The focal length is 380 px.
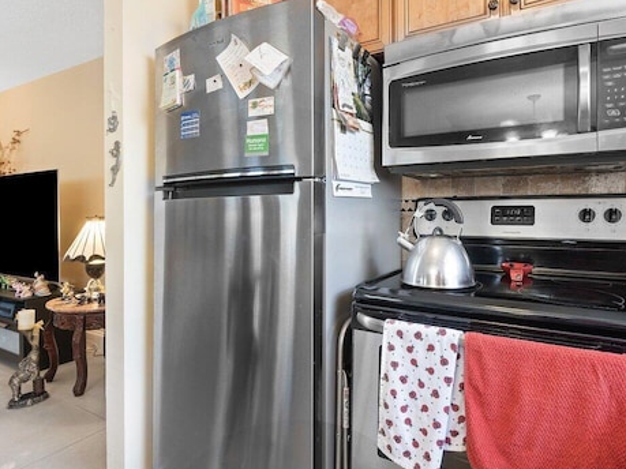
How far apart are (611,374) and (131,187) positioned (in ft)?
5.28

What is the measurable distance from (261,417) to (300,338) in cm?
29

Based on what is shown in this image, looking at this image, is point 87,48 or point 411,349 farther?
point 87,48

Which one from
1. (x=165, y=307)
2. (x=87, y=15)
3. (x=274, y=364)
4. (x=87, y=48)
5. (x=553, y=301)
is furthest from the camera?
(x=87, y=48)

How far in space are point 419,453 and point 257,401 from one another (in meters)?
0.51

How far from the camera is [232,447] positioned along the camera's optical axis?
4.21ft

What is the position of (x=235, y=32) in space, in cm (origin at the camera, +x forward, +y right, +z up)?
(124, -25, 67)

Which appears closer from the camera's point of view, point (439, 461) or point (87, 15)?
point (439, 461)

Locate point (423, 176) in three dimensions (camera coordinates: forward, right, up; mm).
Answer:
(1499, 462, 242)

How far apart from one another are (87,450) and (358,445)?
62.2 inches

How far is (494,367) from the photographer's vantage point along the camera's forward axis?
853mm

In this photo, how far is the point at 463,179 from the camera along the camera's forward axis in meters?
1.53

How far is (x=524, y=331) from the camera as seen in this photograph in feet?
2.80

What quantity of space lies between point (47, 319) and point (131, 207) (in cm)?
206

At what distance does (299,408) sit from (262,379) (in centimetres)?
15

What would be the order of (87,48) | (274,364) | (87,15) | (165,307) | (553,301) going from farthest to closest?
(87,48) > (87,15) > (165,307) > (274,364) > (553,301)

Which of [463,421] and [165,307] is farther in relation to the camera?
[165,307]

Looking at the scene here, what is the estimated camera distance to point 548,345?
2.62ft

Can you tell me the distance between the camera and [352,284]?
1266 millimetres

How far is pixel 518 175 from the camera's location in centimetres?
139

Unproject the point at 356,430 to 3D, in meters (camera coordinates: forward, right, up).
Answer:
(1.14, 0.14, -0.57)

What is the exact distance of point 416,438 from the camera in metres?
0.98

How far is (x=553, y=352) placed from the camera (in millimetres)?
780
